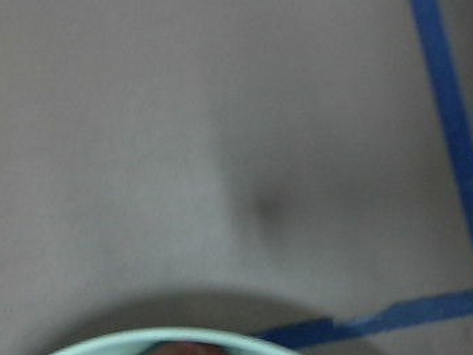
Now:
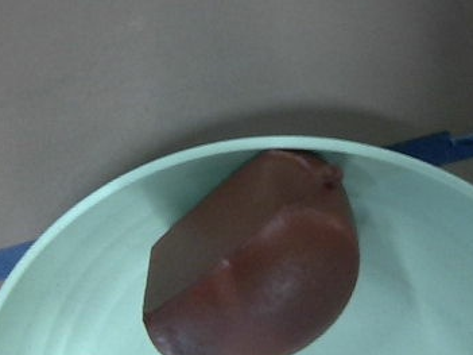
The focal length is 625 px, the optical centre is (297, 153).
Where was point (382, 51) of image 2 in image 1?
[281, 250]
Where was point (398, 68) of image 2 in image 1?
[294, 263]
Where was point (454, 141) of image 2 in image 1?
[336, 326]
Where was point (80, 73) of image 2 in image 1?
[38, 250]
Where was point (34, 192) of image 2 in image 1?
out of view
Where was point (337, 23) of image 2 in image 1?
[247, 225]
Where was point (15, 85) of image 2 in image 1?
out of view
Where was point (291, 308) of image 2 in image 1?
out of view
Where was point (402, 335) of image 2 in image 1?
out of view
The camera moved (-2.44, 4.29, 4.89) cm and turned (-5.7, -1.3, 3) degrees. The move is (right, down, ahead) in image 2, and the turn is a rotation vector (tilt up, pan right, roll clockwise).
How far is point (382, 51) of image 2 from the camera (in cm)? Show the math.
Match in image 1: (281, 250)
Lens distortion: small
With the camera's turn undone = (281, 250) rotated by (5.7, 1.3, -3) degrees = (299, 187)
Parallax in y = 187 − 51 = 136 px
Pixels from centre = 187 − 153 = 34 px
Depth = (focal length × move down − pixels from centre × move ahead) / parallax = (625 × 4.29 − 34 × 4.89) / 136 = (2681.25 − 166.26) / 136 = 2514.99 / 136 = 18.5 cm
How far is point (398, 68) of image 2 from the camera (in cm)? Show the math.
Match in image 1: (294, 263)
Lens distortion: small
With the camera's turn undone = (294, 263) rotated by (5.7, 1.3, -3) degrees = (312, 199)
Parallax in y = 199 − 68 = 131 px
Pixels from centre = 199 − 153 = 46 px
Depth = (focal length × move down − pixels from centre × move ahead) / parallax = (625 × 4.29 − 46 × 4.89) / 131 = (2681.25 − 224.94) / 131 = 2456.31 / 131 = 18.8 cm
